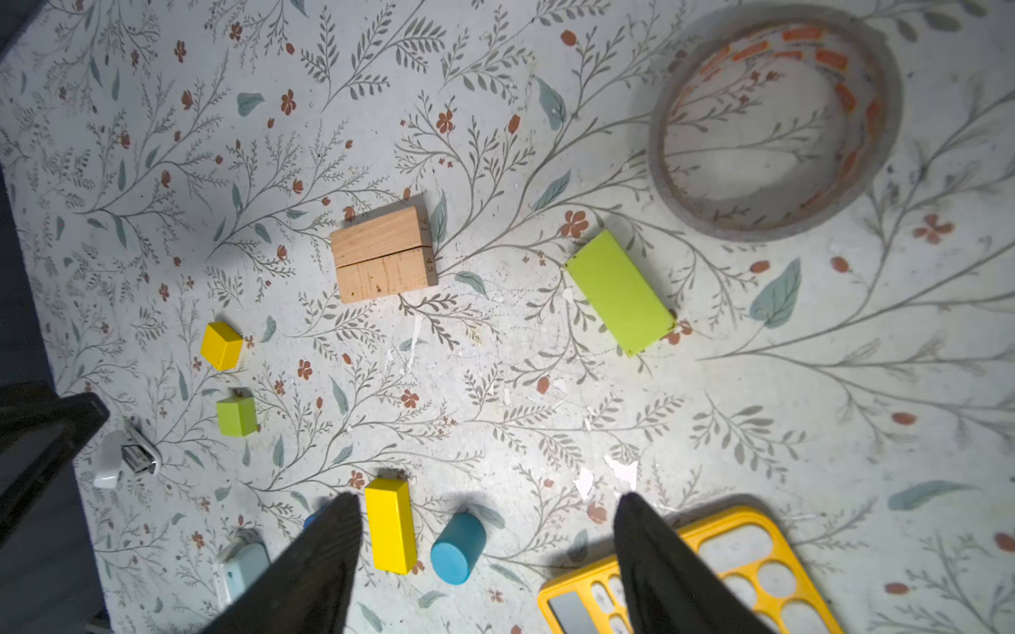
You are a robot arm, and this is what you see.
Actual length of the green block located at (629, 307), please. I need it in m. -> Around 0.060 m.
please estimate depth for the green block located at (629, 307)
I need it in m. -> Around 0.189 m.
